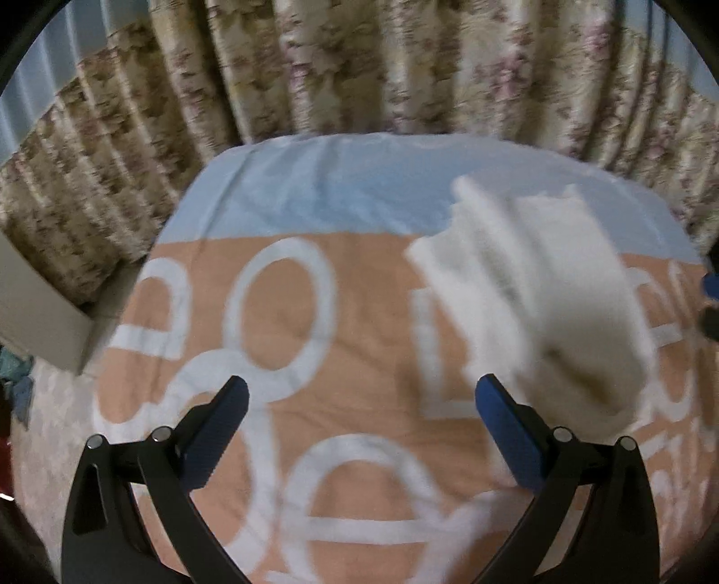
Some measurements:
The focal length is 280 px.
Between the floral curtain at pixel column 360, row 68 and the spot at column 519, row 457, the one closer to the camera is the spot at column 519, row 457.
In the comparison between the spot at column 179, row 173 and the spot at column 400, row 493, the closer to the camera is the spot at column 400, row 493.
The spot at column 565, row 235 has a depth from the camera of 247 millimeters.
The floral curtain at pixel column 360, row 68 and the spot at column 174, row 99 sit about 479 millimeters from each other.
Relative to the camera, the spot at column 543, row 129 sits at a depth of 498 millimeters.
